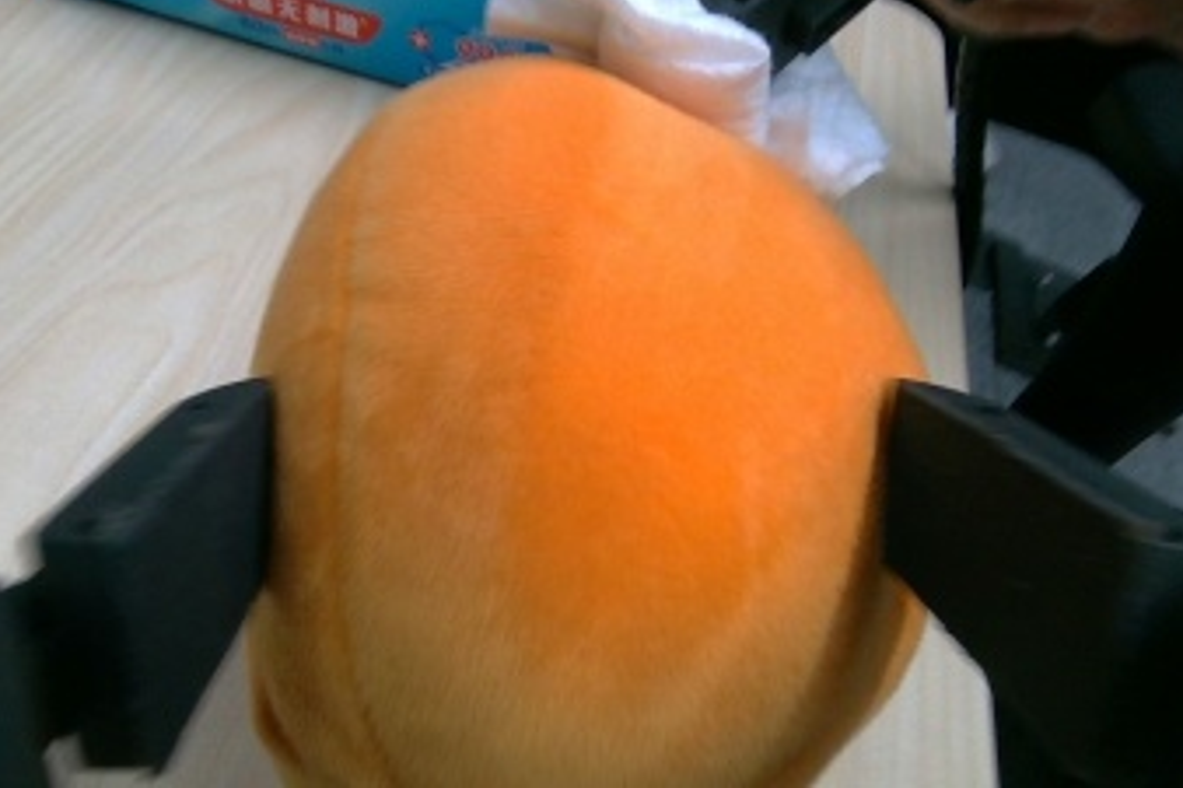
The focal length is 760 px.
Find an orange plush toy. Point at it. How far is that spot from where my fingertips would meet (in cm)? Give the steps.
Where the fingertips would meet: pixel (575, 418), depth ~ 11.4 cm
Orange plush toy: pixel (586, 348), depth ~ 8.6 cm
Forward = object depth - fingertip depth = 8.6 - 11.4 = -2.8 cm
Right of the fingertips ~ -0.1 cm
Down from the fingertips ~ -1.0 cm
Distance = sqrt(forward**2 + right**2 + down**2) = sqrt((-2.8)**2 + (-0.1)**2 + (-1.0)**2) = 3.0 cm
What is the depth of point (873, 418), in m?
0.094
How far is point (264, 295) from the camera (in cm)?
21.4
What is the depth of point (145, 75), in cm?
25.3
